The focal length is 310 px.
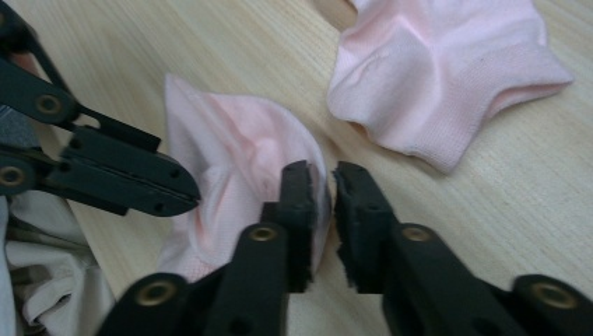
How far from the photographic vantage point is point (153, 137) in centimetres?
9.9

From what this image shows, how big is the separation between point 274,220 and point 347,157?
5.6 cm

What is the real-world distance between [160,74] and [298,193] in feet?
0.399

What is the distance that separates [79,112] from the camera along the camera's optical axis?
0.283 ft

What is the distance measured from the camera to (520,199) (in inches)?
4.29

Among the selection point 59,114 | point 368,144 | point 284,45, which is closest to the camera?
point 59,114

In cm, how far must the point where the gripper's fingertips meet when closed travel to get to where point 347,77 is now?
4.3

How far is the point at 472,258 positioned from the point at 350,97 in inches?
2.85

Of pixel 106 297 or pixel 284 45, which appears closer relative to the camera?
pixel 284 45

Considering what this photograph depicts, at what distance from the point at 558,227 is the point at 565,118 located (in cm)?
4.1

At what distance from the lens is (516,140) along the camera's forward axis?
0.373ft

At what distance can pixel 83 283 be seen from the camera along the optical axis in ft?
0.595

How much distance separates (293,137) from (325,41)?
64 millimetres

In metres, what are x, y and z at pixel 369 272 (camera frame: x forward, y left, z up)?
(0.074, -0.018, -0.025)

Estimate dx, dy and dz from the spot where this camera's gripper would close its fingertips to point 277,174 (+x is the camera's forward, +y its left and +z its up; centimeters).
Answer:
(-0.5, 1.5, 0.4)

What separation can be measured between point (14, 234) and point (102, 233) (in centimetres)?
13.9

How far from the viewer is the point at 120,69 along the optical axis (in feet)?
0.553

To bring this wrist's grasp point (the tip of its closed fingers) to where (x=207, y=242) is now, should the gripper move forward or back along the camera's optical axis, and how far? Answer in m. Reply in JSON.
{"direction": "back", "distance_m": 0.023}

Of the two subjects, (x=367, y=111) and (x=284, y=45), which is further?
(x=284, y=45)

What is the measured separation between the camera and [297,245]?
0.074m

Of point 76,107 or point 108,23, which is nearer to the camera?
point 76,107

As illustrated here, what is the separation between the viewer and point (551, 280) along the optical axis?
5.5 cm

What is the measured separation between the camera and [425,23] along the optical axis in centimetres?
12.5

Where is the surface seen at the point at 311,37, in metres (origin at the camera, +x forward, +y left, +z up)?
(0.145, -0.007, 0.062)

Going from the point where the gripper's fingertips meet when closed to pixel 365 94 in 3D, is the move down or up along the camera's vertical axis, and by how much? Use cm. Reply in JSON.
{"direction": "up", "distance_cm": 3.3}

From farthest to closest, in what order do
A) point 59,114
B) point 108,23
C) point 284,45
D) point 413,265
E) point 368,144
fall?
1. point 108,23
2. point 284,45
3. point 368,144
4. point 59,114
5. point 413,265

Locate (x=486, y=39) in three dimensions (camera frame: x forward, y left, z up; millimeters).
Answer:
(120, -76, 51)
